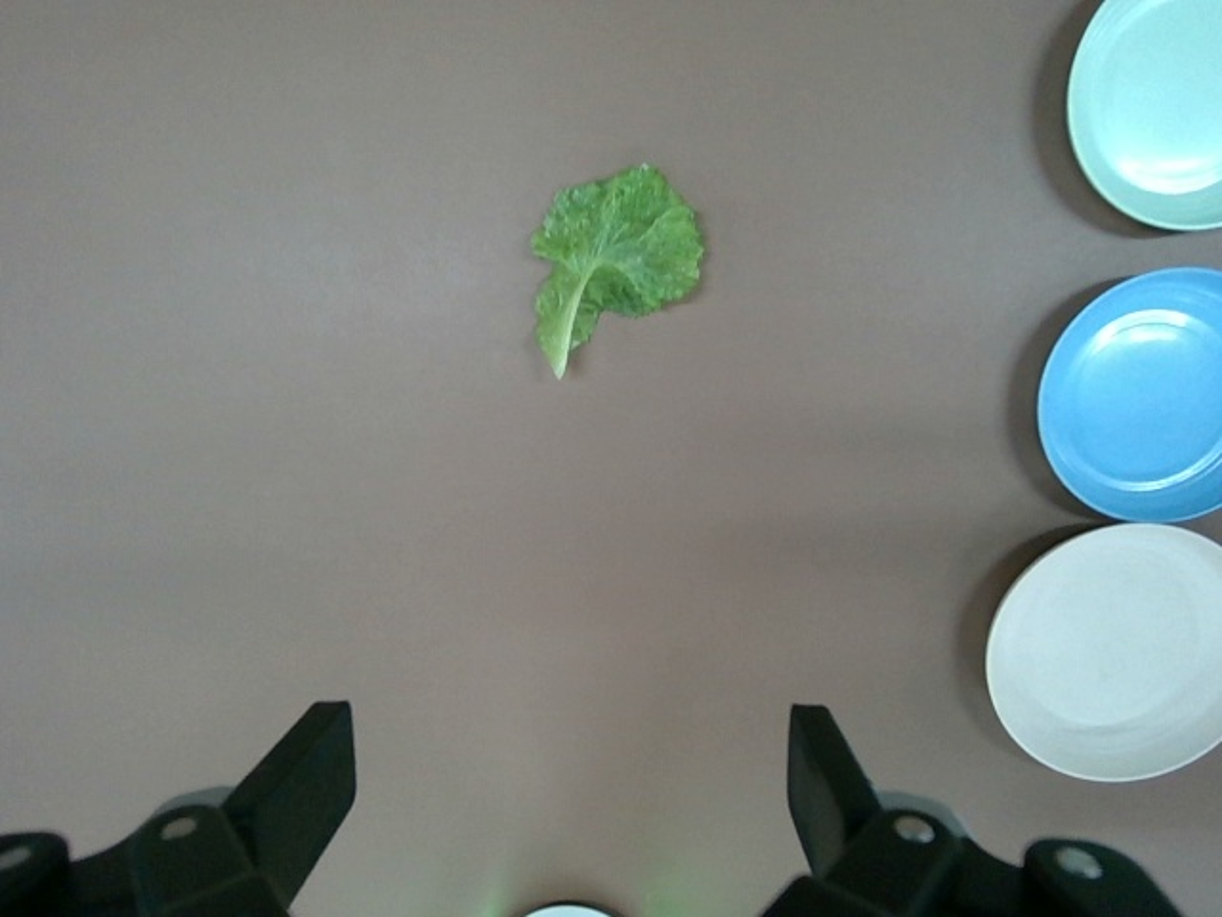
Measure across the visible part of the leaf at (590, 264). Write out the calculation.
Actual size ≈ 13.8 cm
Endpoints: (536, 300), (685, 202)
Size in pixels = √((685 - 536)² + (300 - 202)²) = 178 px
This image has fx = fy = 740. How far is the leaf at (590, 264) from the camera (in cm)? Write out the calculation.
Distance from the camera = focal length · actual size / size in pixels = 740 · 13.8 / 178 = 57.4 cm
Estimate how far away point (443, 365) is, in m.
0.607
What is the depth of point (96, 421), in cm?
62.5
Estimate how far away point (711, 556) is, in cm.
62.7
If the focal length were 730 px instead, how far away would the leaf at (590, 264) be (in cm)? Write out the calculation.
Distance from the camera = focal length · actual size / size in pixels = 730 · 13.8 / 178 = 56.6 cm
